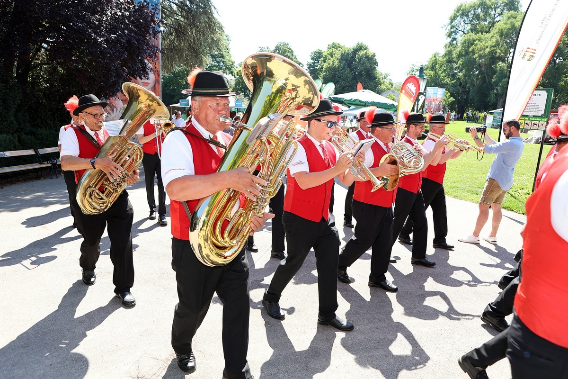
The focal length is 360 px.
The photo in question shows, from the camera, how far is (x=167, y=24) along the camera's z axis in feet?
55.7

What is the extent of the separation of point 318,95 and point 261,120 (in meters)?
0.62

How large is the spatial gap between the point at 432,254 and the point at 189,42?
54.5ft

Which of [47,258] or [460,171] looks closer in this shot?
[47,258]

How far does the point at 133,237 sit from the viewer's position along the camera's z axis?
226 inches

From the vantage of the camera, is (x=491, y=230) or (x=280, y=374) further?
(x=491, y=230)

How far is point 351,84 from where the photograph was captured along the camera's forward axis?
52.5m

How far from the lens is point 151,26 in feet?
40.8

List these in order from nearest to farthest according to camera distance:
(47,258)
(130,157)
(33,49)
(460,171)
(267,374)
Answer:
1. (267,374)
2. (130,157)
3. (47,258)
4. (33,49)
5. (460,171)

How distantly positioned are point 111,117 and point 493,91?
5102cm

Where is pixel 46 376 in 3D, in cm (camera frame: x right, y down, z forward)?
(-171, 135, 261)

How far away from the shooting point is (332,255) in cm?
337

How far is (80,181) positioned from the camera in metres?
3.47

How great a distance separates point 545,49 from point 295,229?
639cm

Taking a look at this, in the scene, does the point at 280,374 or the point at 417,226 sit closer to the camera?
the point at 280,374

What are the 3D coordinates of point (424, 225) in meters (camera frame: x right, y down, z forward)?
(1.98, 0.50, 5.12)

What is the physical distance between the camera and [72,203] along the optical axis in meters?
3.95

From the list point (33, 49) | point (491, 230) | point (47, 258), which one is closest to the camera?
point (47, 258)

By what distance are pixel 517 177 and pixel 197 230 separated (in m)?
13.7

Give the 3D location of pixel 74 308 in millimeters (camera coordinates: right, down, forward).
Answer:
(-2063, 1170, 3568)

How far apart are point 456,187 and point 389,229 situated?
8010mm

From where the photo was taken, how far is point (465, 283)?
4.64 m

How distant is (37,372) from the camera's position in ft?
8.70
